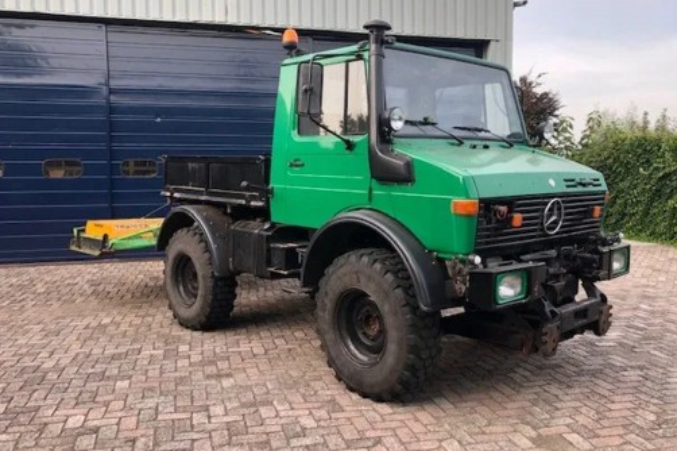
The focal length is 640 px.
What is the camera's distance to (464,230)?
3.85 m

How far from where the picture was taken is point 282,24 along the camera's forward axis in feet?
32.7

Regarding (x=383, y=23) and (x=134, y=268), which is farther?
(x=134, y=268)

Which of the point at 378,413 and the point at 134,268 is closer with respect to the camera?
the point at 378,413

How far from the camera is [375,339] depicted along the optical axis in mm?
4452

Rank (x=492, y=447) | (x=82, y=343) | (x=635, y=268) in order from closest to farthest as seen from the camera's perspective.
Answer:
1. (x=492, y=447)
2. (x=82, y=343)
3. (x=635, y=268)

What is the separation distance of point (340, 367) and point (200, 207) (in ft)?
8.62

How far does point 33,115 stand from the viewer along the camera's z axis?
9301 millimetres

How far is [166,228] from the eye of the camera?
6.72 meters

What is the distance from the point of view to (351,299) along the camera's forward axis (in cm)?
449

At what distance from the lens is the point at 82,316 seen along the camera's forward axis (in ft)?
21.8

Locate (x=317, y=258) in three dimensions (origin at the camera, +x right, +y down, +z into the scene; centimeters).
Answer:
(-16, 25, 482)

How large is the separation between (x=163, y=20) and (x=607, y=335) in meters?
7.43

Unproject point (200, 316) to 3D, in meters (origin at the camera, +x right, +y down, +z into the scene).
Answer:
(-1.28, 0.84, 5.95)

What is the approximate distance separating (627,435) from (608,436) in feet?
0.40

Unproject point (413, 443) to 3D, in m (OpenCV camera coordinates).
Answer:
(0.43, 1.25, 3.68)

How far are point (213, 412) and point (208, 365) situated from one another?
975mm

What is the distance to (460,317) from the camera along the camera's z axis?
178 inches

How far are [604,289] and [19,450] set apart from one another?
6.71 meters

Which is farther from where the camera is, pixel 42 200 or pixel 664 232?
pixel 664 232

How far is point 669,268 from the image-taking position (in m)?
9.40

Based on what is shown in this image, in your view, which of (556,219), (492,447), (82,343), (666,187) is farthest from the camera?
(666,187)

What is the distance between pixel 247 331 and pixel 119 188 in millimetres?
4718
